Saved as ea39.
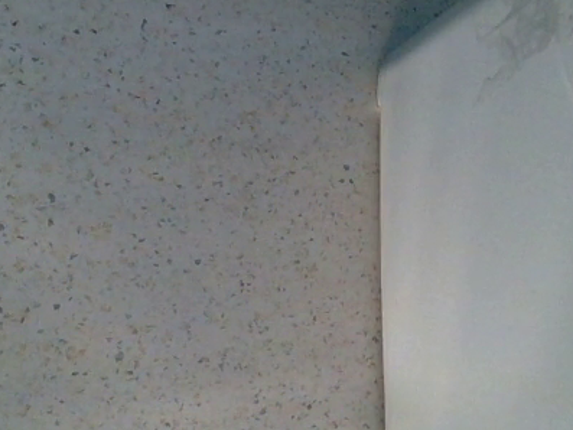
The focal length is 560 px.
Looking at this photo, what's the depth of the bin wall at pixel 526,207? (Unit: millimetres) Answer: 241 millimeters
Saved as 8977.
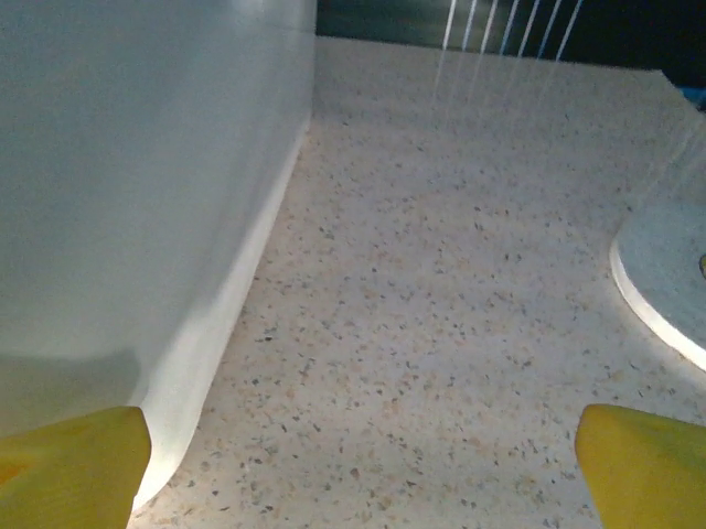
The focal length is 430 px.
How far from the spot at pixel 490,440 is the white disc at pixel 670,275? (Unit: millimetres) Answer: 134 millimeters
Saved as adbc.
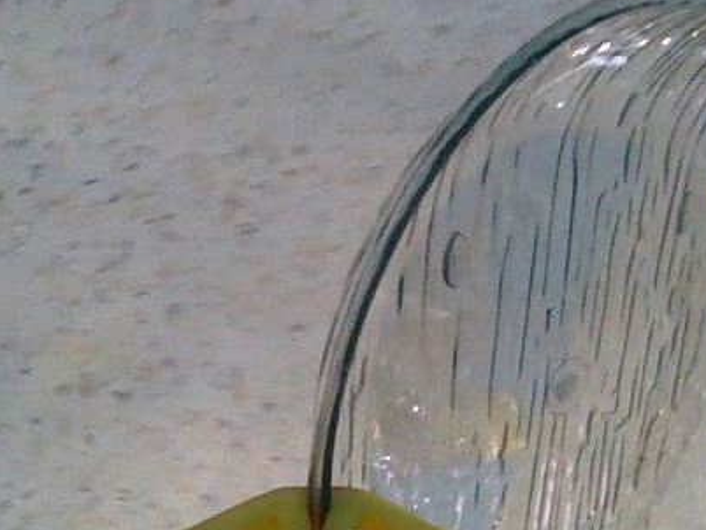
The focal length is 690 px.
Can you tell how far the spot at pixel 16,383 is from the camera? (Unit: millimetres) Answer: 159 millimeters
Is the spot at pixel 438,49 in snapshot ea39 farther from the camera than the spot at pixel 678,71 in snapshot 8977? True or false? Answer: false
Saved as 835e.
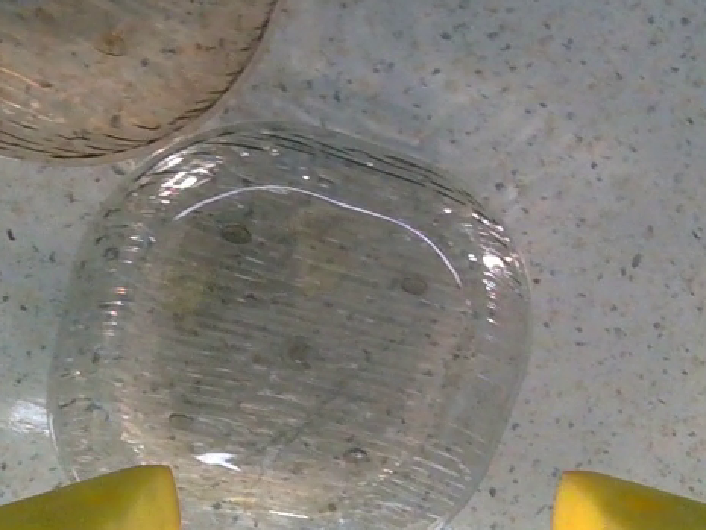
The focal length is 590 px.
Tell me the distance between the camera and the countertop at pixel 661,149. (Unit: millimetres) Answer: 214 millimeters
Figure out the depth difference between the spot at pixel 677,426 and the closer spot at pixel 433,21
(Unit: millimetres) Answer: 54 millimeters
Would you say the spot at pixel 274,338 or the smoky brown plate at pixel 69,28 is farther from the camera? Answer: the spot at pixel 274,338
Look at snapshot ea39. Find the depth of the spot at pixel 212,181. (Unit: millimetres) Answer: 302 millimeters
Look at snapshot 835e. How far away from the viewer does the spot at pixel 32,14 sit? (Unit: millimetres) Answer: 165 millimeters
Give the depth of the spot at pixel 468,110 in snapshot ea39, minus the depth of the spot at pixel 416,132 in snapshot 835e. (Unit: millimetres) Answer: 82 millimeters
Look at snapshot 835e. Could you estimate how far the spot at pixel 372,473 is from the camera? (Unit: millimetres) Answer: 216 millimeters
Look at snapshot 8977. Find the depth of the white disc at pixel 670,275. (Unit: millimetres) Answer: 214 millimeters
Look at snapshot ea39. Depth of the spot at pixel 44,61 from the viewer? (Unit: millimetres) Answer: 268 millimeters
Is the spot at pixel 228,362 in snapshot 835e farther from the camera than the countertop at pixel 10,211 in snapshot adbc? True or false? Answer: true
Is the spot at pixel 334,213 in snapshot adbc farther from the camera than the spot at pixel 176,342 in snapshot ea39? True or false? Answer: false
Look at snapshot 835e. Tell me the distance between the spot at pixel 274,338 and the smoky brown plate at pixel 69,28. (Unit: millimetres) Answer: 110 millimeters
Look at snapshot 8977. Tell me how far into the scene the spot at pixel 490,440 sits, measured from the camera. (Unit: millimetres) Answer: 161 millimeters
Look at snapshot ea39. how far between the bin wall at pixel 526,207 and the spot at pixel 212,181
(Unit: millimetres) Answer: 153 millimeters
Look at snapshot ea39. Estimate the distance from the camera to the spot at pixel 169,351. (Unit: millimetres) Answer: 280 millimeters
